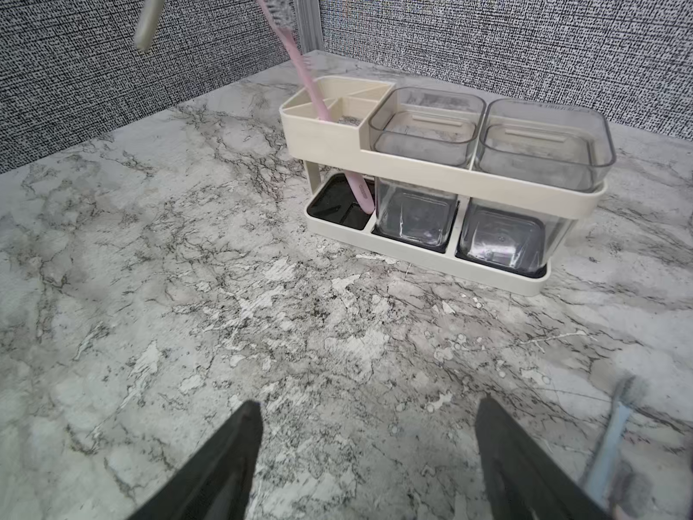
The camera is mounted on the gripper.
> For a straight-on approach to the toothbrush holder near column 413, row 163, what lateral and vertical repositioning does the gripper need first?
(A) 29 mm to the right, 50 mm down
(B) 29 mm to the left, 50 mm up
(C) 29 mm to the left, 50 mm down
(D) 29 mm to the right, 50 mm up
(D)
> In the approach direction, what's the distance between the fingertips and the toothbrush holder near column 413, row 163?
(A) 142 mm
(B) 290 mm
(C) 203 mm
(A)
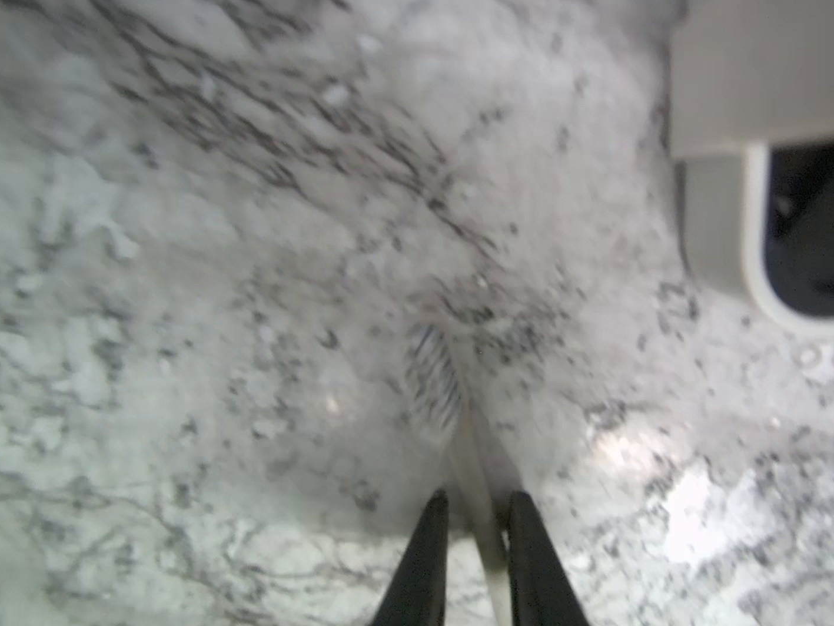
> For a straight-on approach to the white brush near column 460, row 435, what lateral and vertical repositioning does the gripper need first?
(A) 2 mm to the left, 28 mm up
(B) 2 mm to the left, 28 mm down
(A)
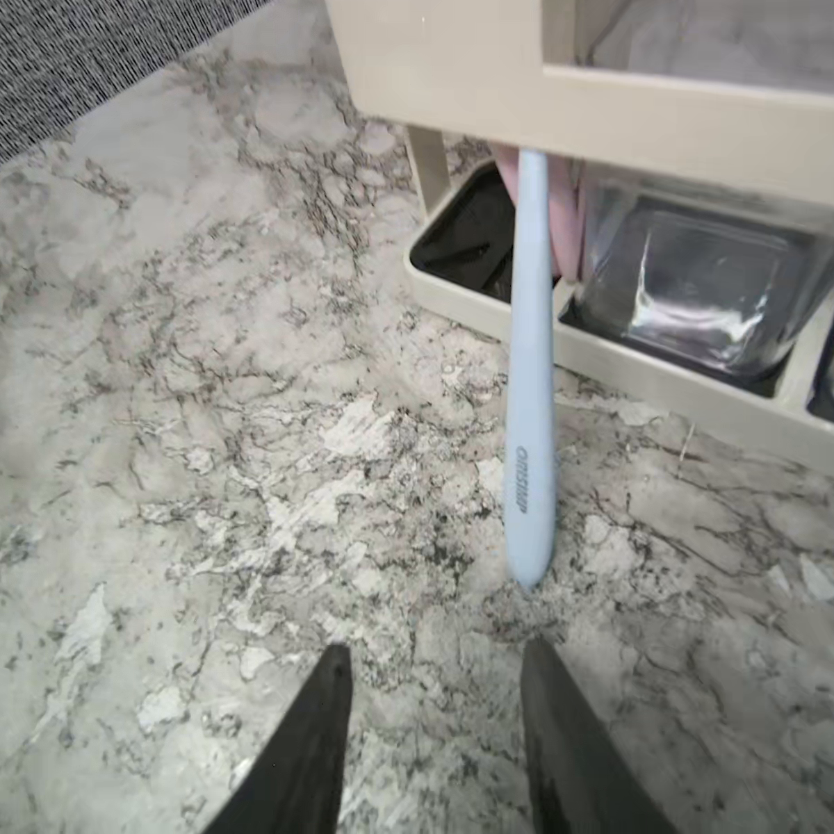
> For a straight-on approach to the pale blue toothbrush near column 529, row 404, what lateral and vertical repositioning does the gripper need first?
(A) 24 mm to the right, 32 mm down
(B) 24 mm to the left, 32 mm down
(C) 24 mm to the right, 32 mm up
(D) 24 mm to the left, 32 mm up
(C)
